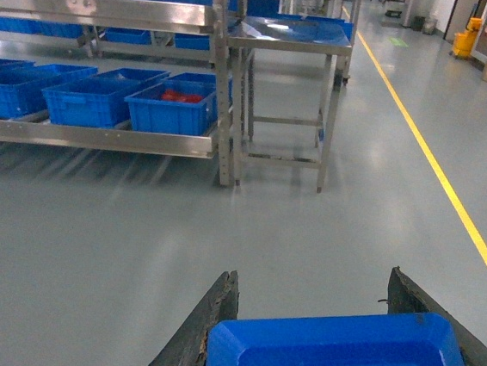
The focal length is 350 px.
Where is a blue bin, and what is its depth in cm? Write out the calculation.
Location: (379, 361)
Opposite edges: (206, 360), (461, 360)
Size in the image = 461 - 206 = 255 px
Physical size: about 4.7 cm
Depth = focal length * physical size / size in the image = 350 * 4.7 / 255 = 6.5 cm
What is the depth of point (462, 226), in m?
1.812
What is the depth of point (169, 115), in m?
1.594
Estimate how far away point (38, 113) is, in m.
1.744
